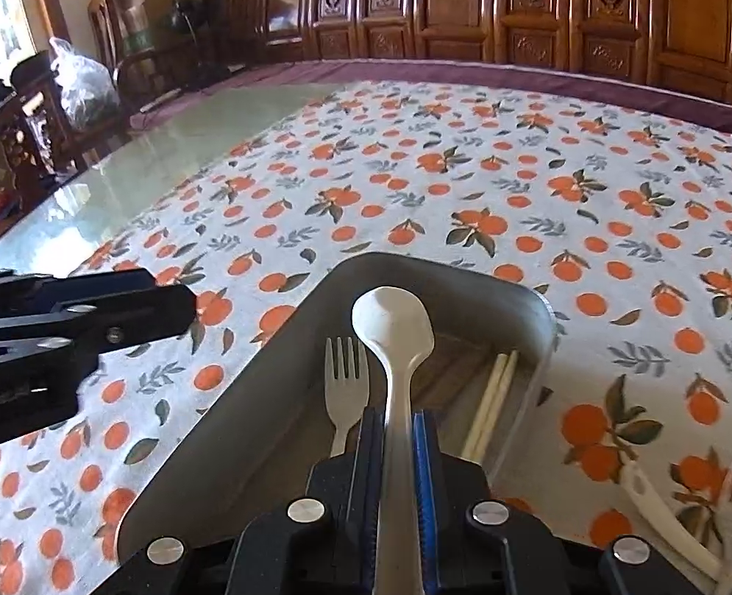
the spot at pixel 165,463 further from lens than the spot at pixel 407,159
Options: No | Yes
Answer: No
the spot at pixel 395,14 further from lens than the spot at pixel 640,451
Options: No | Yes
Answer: Yes
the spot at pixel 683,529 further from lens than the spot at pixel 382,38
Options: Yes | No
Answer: No
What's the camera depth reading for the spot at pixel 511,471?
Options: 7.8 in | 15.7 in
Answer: 7.8 in
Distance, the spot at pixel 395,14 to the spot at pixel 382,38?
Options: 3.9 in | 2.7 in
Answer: 3.9 in
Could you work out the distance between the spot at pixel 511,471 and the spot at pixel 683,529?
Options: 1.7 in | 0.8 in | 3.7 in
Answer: 3.7 in
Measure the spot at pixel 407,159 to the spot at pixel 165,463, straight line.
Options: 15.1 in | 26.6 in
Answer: 15.1 in
